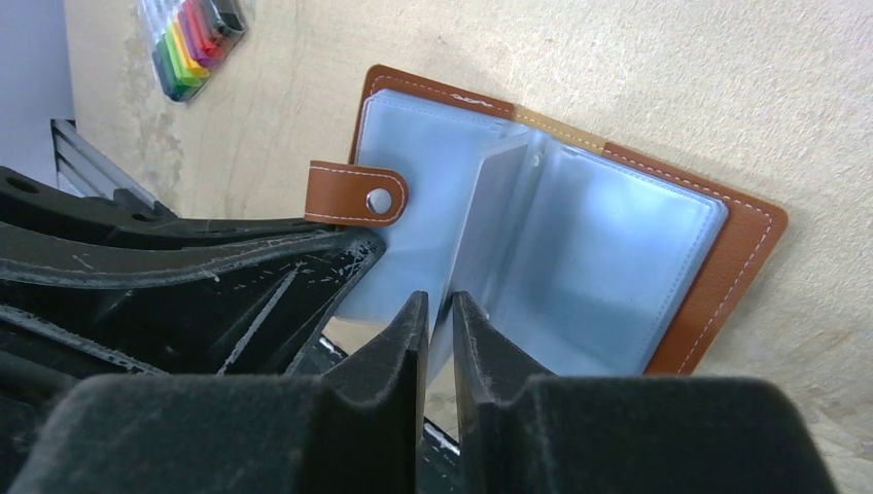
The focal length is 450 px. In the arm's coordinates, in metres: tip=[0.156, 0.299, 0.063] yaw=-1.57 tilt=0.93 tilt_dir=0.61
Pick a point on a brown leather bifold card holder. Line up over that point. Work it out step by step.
Brown leather bifold card holder: at (604, 249)
Going straight down, the gripper lands at: (502, 277)
Gap right in the image ≈ 0.040 m
Gap up in the image ≈ 0.015 m
Image right, in the arm's axes = (cos(yaw), sin(yaw)) = (cos(-1.57), sin(-1.57)) = (0.001, -1.000)
Image up, in the arm's axes = (-sin(yaw), cos(yaw)) = (1.000, 0.001)
Move = gap right × image right + gap up × image up = 0.040 × (0.001, -1.000) + 0.015 × (1.000, 0.001) = (0.015, -0.040) m
New position = tip + move = (0.156, 0.299) + (0.015, -0.040) = (0.171, 0.259) m
Length of the move = √(0.015² + (-0.040)²) = 0.043 m
Lined up before moving (within 0.02 m)? 0.043 ≥ 0.02, so no
